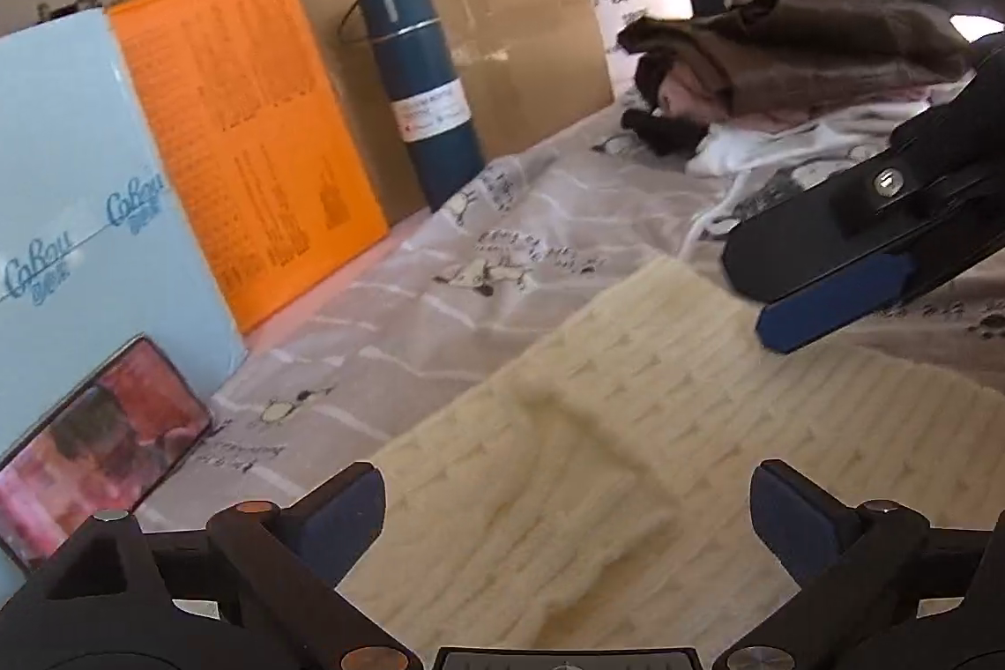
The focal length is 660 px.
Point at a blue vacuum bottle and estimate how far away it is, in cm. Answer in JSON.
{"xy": [417, 92], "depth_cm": 54.0}
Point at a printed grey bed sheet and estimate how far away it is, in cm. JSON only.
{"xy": [532, 225], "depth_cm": 43.3}
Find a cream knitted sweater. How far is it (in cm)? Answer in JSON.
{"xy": [656, 409], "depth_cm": 22.8}
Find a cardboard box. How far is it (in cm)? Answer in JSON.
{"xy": [498, 12], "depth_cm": 68.4}
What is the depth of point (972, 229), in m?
0.187
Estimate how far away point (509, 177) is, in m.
0.560
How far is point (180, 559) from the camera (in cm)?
7.6
